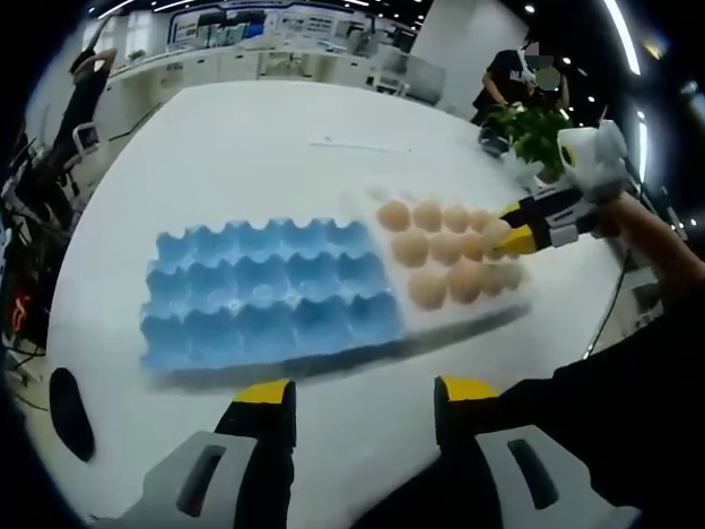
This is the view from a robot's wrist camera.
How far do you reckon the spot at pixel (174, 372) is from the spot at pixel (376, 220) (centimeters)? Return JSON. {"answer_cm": 27.4}
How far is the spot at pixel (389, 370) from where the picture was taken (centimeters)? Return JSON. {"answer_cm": 21.5}
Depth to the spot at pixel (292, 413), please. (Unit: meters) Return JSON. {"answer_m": 0.084}
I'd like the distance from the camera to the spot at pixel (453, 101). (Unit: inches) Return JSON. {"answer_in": 84.0}
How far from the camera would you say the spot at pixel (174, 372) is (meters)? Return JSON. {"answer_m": 0.157}
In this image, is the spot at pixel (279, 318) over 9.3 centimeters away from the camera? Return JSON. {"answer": true}
